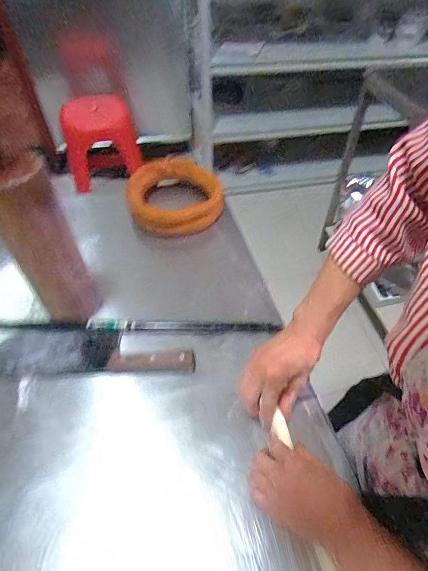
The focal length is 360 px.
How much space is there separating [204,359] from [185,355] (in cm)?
3.5

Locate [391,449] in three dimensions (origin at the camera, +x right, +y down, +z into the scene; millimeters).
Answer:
(162, 150, 307)

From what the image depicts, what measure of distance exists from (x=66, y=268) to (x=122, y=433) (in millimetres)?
229

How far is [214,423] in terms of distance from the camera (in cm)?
47.0

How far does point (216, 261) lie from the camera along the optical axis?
703 millimetres

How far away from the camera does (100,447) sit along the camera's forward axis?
45.4 centimetres

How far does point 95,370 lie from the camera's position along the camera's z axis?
1.691 feet

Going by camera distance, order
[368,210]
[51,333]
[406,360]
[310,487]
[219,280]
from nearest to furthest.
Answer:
[406,360] < [310,487] < [368,210] < [51,333] < [219,280]

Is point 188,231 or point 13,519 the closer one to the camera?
point 13,519

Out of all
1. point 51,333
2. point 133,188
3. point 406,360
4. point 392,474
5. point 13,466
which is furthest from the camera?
point 133,188

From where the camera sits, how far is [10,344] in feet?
1.80

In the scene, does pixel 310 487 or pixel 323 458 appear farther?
pixel 323 458

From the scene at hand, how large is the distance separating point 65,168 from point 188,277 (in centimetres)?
202.5

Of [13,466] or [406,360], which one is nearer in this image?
[406,360]

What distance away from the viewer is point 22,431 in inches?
18.51

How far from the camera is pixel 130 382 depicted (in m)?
0.50

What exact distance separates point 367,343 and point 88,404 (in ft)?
2.11

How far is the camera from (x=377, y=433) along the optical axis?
1.121 feet

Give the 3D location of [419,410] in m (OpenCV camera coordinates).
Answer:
(0.124, 0.076, 0.204)

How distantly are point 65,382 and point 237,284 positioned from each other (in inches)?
12.33

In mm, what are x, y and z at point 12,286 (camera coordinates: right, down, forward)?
(-325, 4, 623)

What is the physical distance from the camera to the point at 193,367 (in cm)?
51.5

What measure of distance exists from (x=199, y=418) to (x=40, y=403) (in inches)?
8.44
